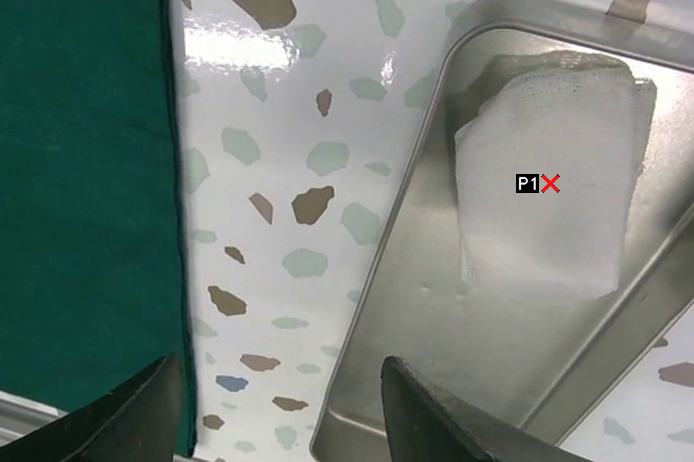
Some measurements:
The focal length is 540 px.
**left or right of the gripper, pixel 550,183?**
right

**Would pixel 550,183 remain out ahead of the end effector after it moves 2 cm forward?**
yes

